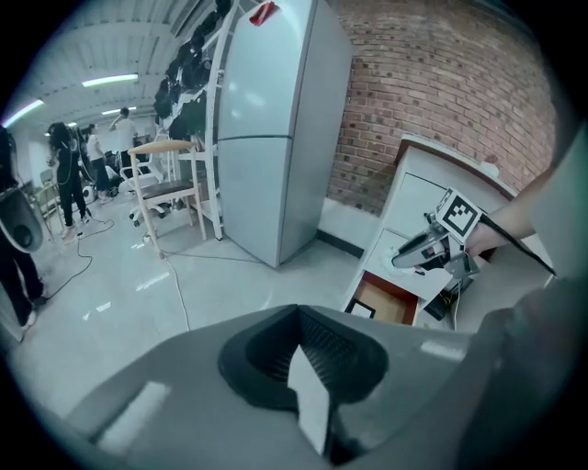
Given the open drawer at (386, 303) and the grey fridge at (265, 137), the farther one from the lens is the open drawer.
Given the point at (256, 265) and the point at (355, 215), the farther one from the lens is the point at (355, 215).
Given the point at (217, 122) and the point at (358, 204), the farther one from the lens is the point at (358, 204).
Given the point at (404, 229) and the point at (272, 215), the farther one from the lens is the point at (272, 215).
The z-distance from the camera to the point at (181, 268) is 27.1 in.
